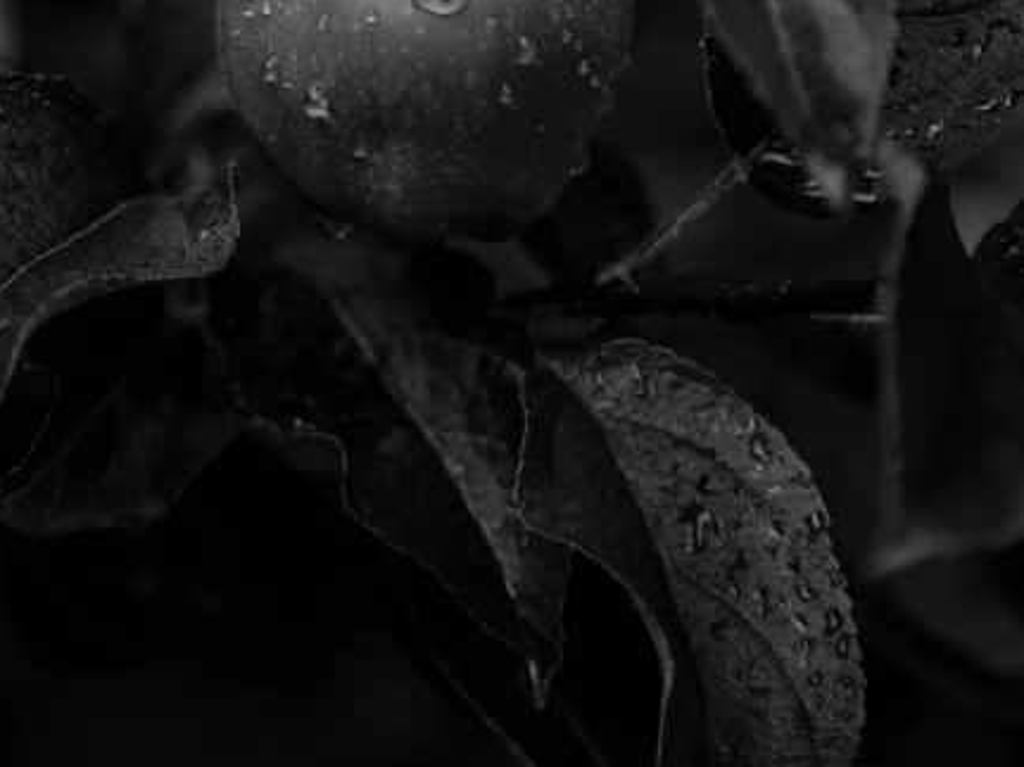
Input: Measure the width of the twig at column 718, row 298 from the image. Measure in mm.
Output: About 6 millimetres.
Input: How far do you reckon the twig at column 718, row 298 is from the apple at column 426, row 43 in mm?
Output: About 69 millimetres.
